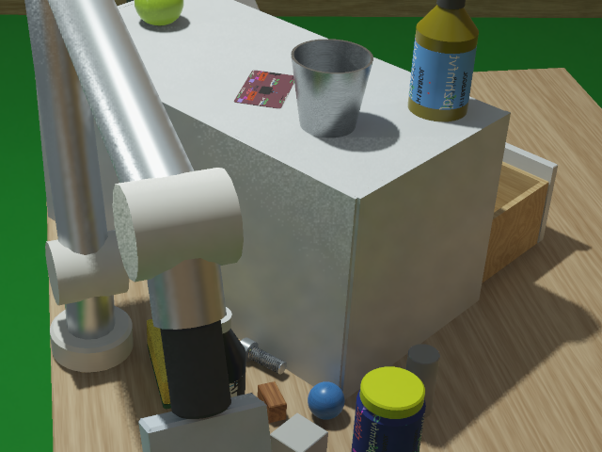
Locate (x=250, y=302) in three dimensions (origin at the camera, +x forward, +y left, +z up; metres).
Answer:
(1.251, 0.057, -0.087)

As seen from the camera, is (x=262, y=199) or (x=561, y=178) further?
(x=561, y=178)

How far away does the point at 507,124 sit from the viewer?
1.24 metres

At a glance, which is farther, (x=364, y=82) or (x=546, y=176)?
(x=546, y=176)

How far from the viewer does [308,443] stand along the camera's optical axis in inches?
43.77

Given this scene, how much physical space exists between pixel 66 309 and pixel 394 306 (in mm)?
362

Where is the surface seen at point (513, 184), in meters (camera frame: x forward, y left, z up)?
(1.459, -0.280, 0.055)

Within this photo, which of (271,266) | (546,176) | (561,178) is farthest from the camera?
(561,178)

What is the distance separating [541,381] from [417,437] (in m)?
0.25

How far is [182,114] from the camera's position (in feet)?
3.95

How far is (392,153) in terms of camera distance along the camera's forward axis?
1.15 m

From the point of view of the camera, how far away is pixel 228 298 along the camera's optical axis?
50.31 inches

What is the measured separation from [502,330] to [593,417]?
0.547 feet

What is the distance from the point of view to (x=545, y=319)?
1354 millimetres

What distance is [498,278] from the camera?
4.665 feet

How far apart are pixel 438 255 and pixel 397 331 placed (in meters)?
0.10

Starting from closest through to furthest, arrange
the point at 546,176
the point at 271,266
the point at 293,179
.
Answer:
the point at 293,179 → the point at 271,266 → the point at 546,176

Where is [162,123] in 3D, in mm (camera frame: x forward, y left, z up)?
(831, 104, 77)

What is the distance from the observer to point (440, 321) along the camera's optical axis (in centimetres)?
132.1

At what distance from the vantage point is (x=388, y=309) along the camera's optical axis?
3.961 ft

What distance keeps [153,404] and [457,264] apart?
385mm

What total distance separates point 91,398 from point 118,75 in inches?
18.14
